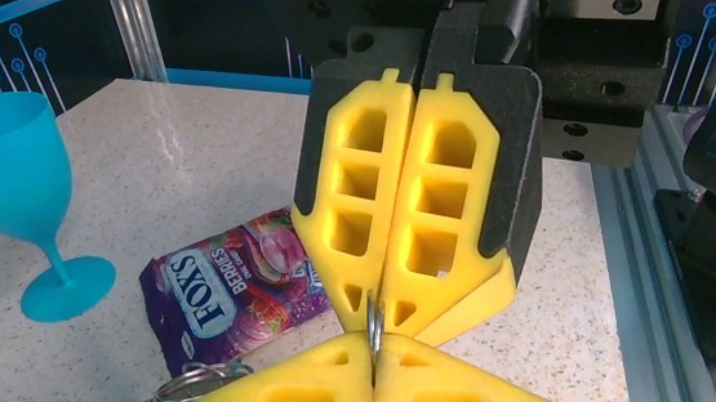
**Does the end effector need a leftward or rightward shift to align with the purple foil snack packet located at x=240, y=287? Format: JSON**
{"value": "left"}

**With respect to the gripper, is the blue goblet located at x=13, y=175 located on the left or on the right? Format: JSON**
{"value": "left"}

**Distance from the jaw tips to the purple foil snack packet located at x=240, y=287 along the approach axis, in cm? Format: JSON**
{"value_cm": 23.7}

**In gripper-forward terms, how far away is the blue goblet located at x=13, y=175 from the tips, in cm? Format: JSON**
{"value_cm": 22.1}

